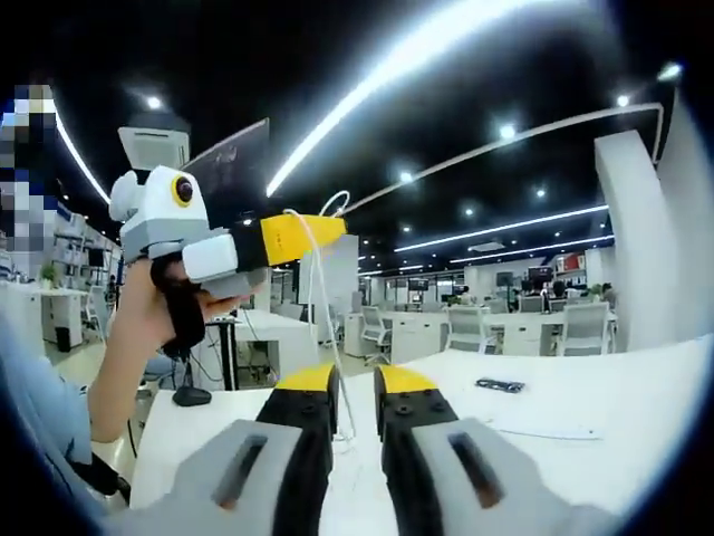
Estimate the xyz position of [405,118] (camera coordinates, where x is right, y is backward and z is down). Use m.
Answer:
(0.536, -2.132, -1.576)

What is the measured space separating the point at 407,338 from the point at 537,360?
224.8cm

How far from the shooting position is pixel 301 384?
0.289 ft

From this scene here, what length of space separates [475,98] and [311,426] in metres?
2.58

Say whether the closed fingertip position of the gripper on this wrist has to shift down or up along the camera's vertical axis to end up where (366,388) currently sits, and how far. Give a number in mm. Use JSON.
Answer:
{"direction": "down", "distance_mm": 303}

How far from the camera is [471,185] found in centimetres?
321.6

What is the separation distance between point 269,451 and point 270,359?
90.56 inches

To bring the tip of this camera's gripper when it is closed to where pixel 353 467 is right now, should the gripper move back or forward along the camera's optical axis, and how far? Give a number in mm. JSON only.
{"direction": "forward", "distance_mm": 127}

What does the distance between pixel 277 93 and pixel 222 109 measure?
0.68 meters

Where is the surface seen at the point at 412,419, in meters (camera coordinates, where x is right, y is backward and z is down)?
(0.020, -0.067, 0.054)

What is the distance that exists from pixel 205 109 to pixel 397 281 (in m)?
4.83

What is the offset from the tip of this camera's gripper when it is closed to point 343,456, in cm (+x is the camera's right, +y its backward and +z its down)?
(-3.2, -15.7, 25.1)

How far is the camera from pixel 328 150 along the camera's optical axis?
2791 millimetres

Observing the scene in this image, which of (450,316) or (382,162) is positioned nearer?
(450,316)

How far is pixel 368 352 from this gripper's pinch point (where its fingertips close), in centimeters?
367.4

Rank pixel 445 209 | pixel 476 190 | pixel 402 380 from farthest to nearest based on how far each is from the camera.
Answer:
pixel 445 209
pixel 476 190
pixel 402 380

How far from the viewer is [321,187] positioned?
3731 millimetres

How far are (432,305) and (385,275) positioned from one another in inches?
50.73

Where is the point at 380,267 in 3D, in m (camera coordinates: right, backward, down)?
(0.589, -5.452, 0.047)

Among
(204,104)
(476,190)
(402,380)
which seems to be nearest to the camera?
(402,380)

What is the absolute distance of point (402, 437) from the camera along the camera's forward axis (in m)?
0.06

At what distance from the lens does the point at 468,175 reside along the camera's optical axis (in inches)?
117.88

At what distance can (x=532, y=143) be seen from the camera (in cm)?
198.2

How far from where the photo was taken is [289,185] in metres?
3.69

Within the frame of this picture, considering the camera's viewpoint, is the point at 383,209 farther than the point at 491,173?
Yes

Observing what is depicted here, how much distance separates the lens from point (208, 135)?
2.16 metres

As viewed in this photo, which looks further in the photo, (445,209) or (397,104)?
(445,209)
